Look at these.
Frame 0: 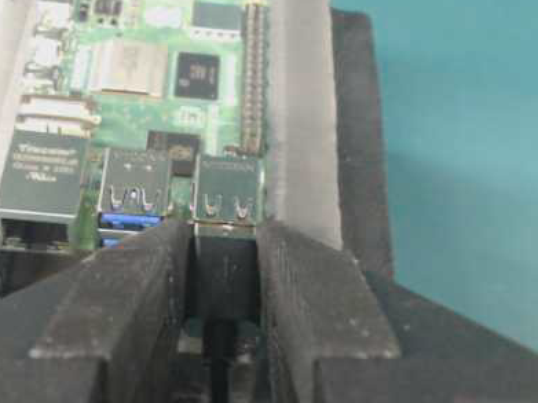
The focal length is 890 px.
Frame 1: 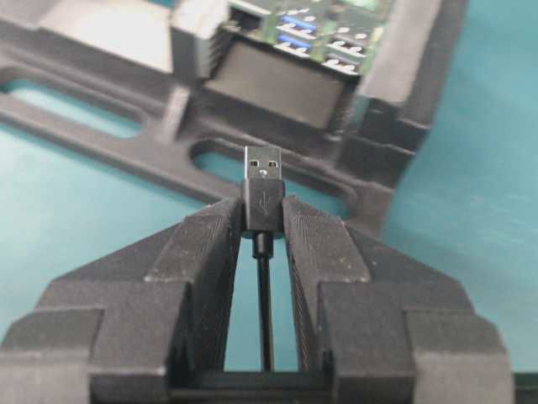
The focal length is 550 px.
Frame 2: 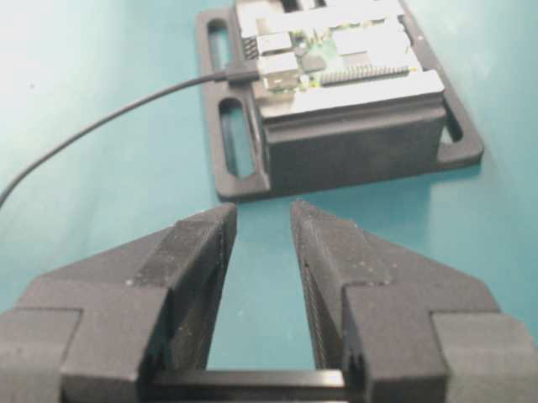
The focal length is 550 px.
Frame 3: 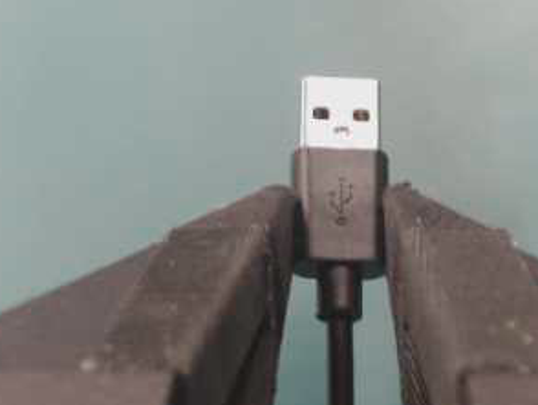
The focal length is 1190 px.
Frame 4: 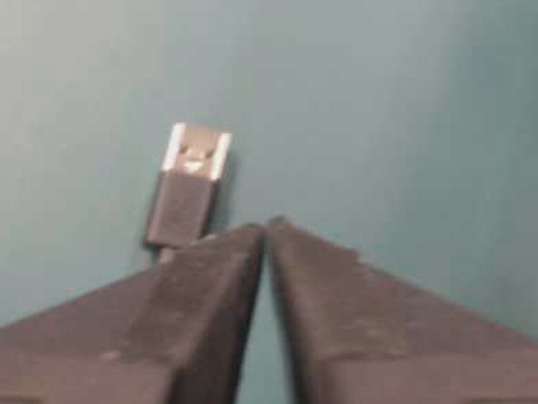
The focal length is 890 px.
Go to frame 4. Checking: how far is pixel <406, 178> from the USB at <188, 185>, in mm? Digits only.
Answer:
50
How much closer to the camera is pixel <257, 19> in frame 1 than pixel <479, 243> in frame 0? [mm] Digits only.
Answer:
78
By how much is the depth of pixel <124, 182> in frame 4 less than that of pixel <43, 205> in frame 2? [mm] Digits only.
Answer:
85
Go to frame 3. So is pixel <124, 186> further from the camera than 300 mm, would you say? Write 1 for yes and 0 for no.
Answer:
0
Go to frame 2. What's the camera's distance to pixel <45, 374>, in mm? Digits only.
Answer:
65
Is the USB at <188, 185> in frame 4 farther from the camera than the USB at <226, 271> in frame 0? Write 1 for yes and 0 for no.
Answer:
1
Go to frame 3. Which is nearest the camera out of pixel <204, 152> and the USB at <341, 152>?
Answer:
USB at <341, 152>
